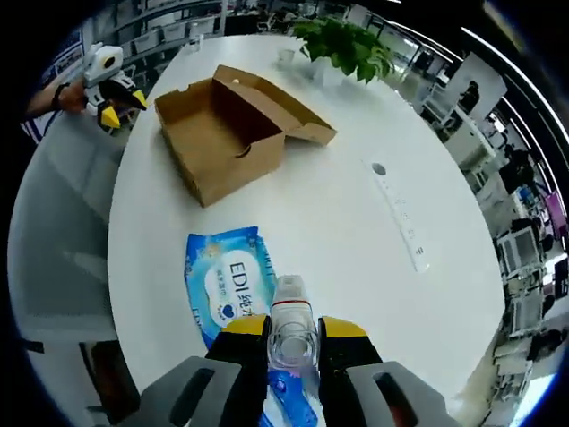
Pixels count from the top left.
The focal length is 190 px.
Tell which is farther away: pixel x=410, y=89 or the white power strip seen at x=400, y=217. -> Pixel x=410, y=89
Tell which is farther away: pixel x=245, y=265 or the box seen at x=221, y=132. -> The box seen at x=221, y=132
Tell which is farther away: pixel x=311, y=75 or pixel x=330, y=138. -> Pixel x=311, y=75
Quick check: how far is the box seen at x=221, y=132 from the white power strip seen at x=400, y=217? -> 0.432 metres
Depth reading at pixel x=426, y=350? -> 0.228 metres
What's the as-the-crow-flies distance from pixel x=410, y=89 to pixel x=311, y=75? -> 3.898 metres
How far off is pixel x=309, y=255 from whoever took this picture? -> 0.287 metres
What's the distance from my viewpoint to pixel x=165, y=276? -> 0.233 metres
